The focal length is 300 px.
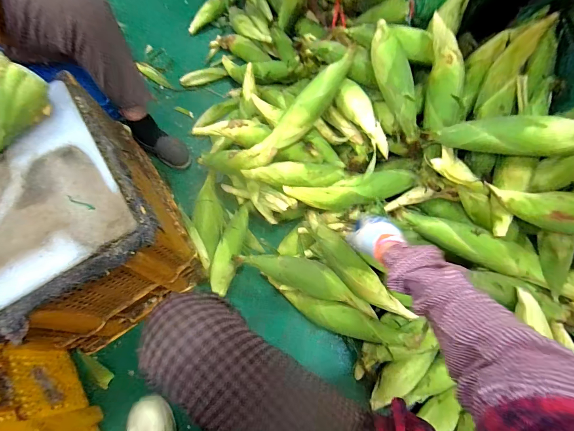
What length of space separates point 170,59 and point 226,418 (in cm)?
133.5

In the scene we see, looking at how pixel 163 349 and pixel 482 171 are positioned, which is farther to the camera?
pixel 482 171

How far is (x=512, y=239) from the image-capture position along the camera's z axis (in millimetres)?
662

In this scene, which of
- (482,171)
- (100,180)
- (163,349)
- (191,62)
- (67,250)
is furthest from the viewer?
(191,62)

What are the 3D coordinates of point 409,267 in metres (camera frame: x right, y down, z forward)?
(0.184, 0.078, 0.456)

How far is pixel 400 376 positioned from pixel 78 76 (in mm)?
1200

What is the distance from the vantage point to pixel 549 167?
2.086ft

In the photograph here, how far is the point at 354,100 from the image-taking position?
29.26 inches

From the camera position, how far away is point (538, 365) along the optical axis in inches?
11.39

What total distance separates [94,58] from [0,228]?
0.46m

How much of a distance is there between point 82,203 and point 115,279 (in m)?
0.18

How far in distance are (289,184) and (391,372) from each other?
502 mm

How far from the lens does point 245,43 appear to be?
1199 millimetres

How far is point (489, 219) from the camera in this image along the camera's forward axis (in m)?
0.66

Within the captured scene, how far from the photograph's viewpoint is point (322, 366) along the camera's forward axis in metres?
0.79

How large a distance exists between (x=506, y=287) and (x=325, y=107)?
1.862 ft

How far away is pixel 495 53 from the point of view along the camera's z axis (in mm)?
676

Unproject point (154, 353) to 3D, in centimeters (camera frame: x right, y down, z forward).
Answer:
(-13.8, 14.4, 31.5)

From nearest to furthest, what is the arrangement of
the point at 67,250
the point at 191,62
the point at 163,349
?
the point at 163,349 < the point at 67,250 < the point at 191,62

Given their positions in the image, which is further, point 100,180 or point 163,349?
point 100,180

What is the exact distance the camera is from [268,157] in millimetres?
737

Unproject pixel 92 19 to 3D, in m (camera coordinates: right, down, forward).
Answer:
(-0.457, -0.458, 0.709)

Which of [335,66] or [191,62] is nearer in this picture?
[335,66]
